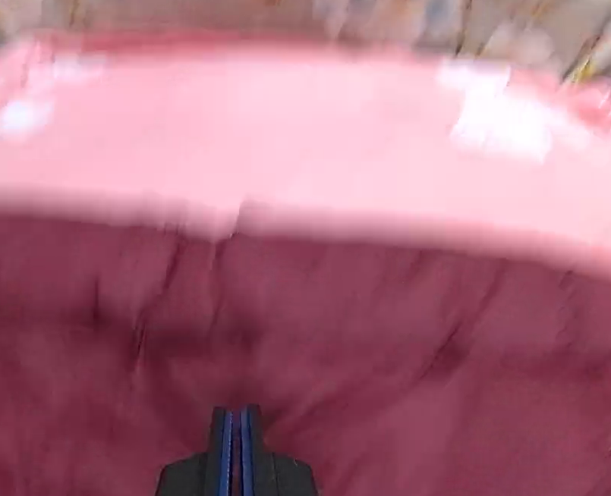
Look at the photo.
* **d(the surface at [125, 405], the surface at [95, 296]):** 4.7 cm
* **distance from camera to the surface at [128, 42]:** 62.5 cm
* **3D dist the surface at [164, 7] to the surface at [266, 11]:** 14.8 cm
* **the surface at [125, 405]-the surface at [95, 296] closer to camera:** the surface at [125, 405]
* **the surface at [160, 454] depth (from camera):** 12.3 cm
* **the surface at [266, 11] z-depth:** 60.5 cm
